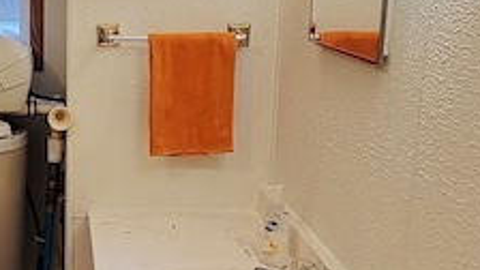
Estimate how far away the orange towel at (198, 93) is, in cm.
203.9
